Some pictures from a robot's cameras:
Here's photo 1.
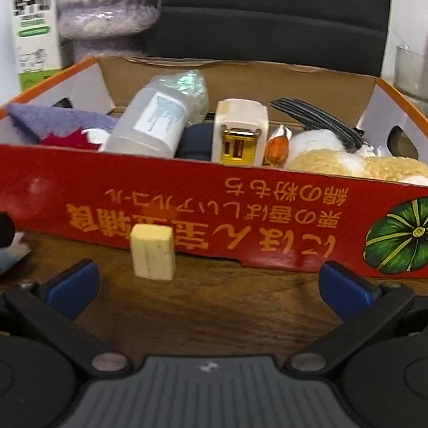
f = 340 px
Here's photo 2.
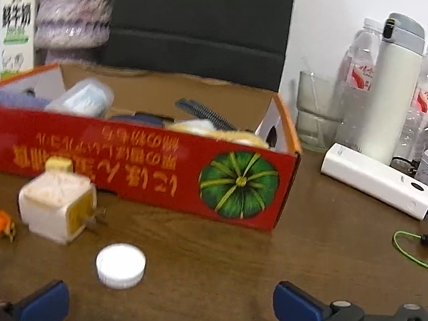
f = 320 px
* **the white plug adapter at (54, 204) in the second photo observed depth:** 20.2cm
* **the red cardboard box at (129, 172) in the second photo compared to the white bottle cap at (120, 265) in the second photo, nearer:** The white bottle cap
